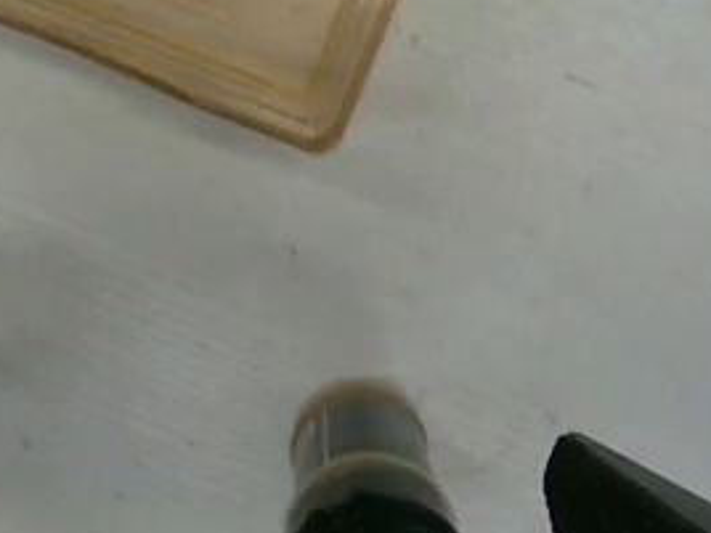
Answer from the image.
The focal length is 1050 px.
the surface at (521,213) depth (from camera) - 30.5 centimeters
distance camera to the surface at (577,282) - 30.9 centimeters
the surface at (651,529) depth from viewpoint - 11.6 centimeters
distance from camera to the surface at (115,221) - 30.1 centimeters
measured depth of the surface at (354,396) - 30.6 centimeters
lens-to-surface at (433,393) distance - 31.2 centimeters
